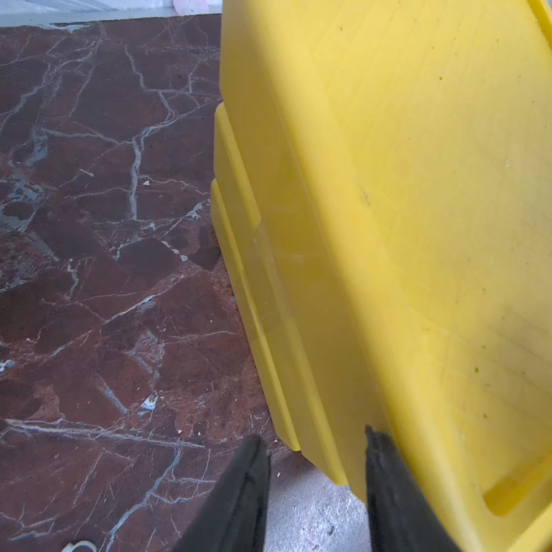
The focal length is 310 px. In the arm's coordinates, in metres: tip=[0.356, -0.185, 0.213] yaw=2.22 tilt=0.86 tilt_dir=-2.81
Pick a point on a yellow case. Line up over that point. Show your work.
Yellow case: pixel (450, 190)
Going straight down, the gripper lands at: (240, 411)
Gap right in the image ~ 0.046 m
Gap up in the image ~ 0.083 m
Image right, in the arm's axes = (cos(yaw), sin(yaw)) = (cos(2.22), sin(2.22)) = (-0.605, 0.797)
Image up, in the arm's axes = (-sin(yaw), cos(yaw)) = (-0.797, -0.605)
Move = gap right * image right + gap up * image up = 0.046 * (-0.605, 0.797) + 0.083 * (-0.797, -0.605) = (-0.094, -0.014) m
Goal = tip + move = (0.356, -0.185) + (-0.094, -0.014) = (0.262, -0.199) m
Distance to move = sqrt((-0.094)**2 + (-0.014)**2) = 0.095 m
Lined up to begin with (within 0.02 m)? 0.095 >= 0.02, so no
